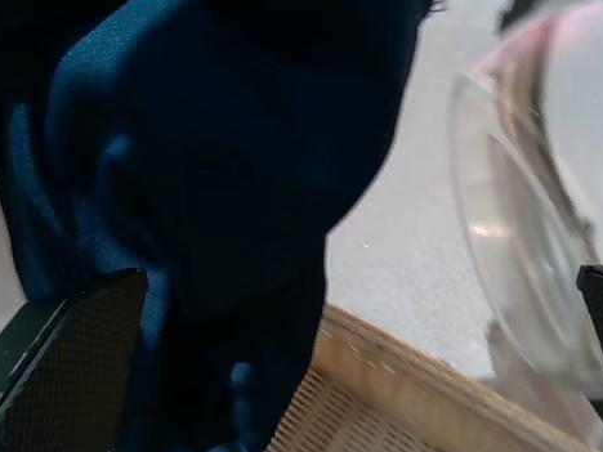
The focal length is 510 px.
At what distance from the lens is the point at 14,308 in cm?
90.3

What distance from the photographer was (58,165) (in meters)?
0.118

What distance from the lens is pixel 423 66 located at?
121.3 cm

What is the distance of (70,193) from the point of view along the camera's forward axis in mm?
118

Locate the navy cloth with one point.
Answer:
(220, 160)

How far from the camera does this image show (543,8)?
30.0cm
